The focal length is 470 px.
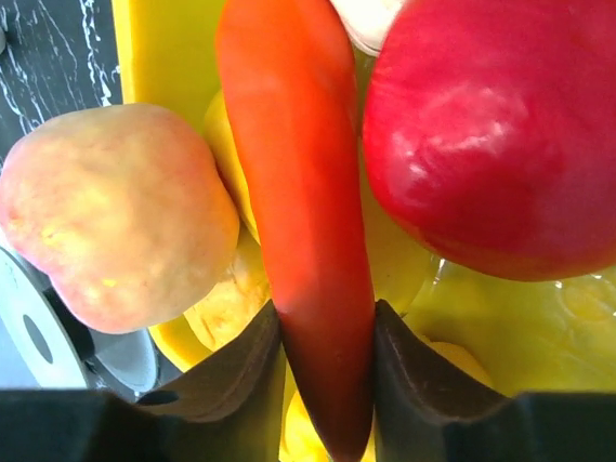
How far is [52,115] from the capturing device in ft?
1.327

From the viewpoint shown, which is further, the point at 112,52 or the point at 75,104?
the point at 75,104

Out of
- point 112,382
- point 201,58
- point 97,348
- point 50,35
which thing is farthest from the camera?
point 112,382

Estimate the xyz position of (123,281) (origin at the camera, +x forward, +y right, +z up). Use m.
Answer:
(0.148, -0.057, -0.016)

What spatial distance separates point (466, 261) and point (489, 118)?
1.45 inches

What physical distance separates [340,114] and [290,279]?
0.139ft

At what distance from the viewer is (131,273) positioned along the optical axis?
148 mm

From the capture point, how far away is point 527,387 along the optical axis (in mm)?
186

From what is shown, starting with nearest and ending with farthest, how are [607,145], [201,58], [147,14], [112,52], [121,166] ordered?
[607,145] → [121,166] → [147,14] → [201,58] → [112,52]

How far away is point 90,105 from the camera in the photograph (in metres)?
0.353

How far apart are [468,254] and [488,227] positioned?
11 millimetres

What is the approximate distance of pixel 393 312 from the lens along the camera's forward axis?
0.125 m

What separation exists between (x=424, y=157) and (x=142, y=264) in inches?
3.78

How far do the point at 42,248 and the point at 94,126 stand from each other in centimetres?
4.0

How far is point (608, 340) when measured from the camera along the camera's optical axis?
0.156m

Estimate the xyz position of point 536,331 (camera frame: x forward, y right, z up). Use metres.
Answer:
(0.175, 0.088, -0.039)

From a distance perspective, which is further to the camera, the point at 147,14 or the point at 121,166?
the point at 147,14

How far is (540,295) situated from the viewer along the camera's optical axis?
0.550ft

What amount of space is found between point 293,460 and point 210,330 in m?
0.077

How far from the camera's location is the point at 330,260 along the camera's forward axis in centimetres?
11.4

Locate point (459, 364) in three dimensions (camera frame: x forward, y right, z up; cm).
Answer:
(18.7, 6.2, -5.5)

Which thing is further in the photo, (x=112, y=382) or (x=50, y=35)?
(x=112, y=382)

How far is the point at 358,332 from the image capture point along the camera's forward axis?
0.117 m
